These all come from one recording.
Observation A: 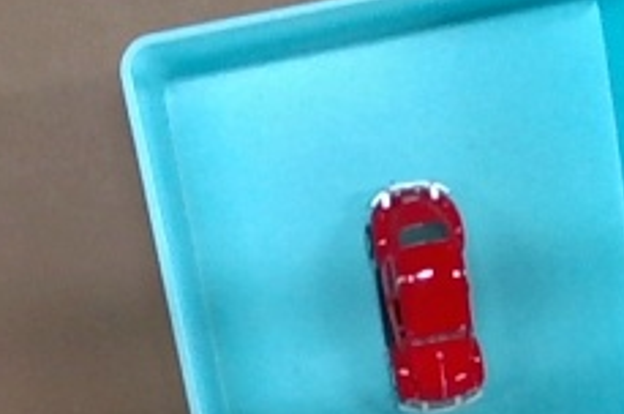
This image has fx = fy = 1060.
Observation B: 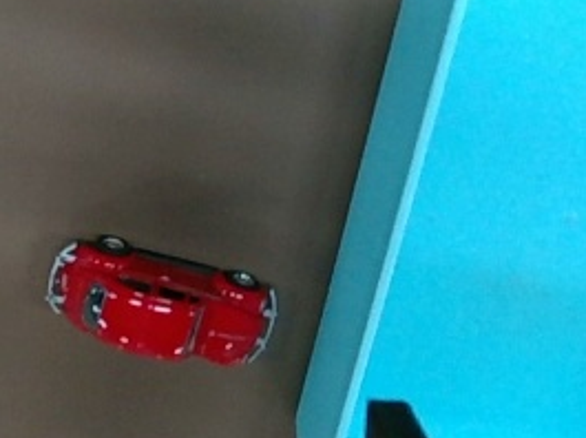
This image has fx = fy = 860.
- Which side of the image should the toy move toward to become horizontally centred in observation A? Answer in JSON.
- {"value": "left"}
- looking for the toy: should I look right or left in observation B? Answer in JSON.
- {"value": "left"}
